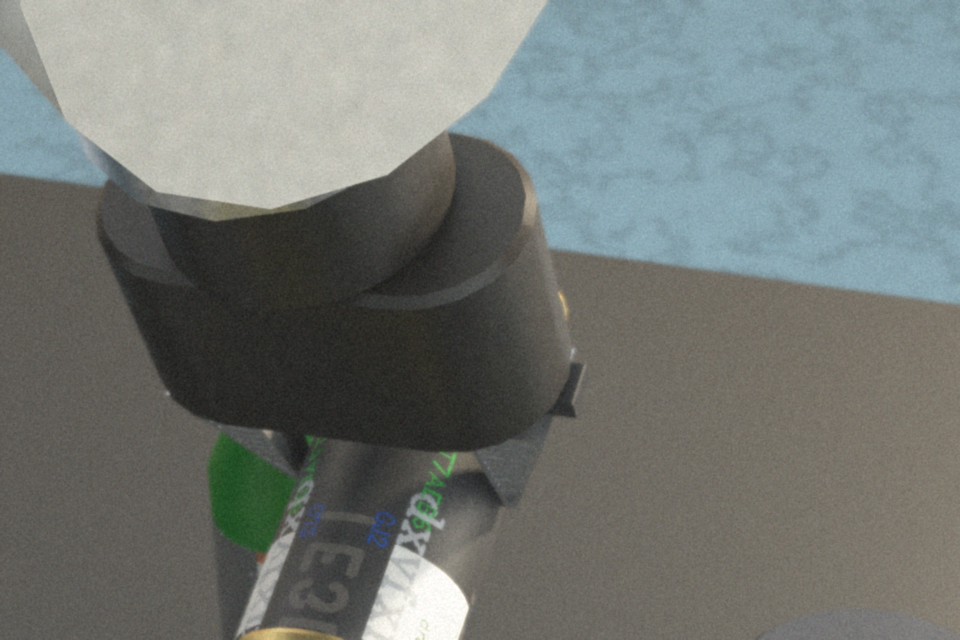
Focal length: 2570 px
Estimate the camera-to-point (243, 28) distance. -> 45 cm
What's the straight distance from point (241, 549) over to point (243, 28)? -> 34 cm
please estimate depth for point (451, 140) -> 58 cm
